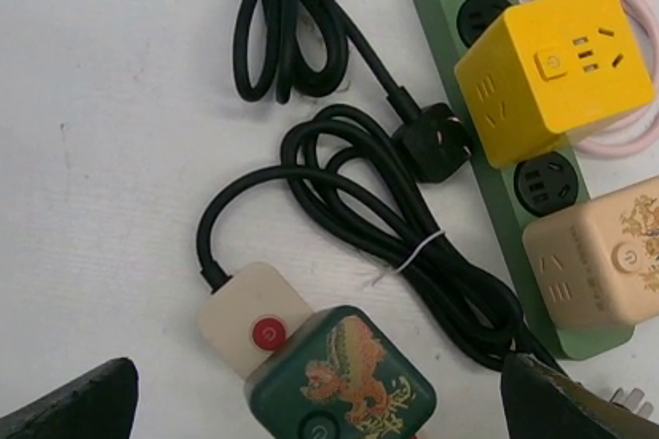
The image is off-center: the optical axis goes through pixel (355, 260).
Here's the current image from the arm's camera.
from the fingertips to the yellow cube plug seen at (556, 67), what's the x, y, z offset in meters? axes are x right, y up, z backward.
0.094, 0.107, -0.116
